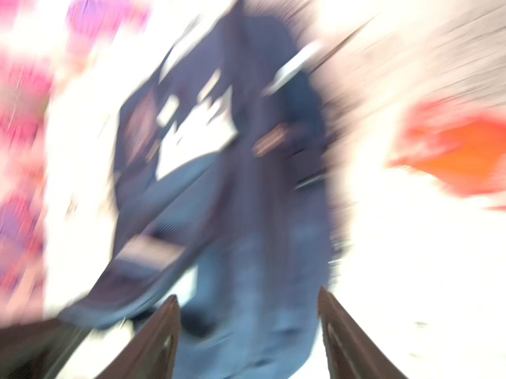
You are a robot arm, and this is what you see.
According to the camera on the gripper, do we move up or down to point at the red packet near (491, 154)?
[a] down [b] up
[b] up
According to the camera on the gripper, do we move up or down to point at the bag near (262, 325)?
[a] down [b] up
[a] down
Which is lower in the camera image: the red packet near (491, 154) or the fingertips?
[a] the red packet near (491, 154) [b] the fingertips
[b] the fingertips
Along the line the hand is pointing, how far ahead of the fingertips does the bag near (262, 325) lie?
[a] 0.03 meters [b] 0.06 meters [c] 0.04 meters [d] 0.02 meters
[c] 0.04 meters
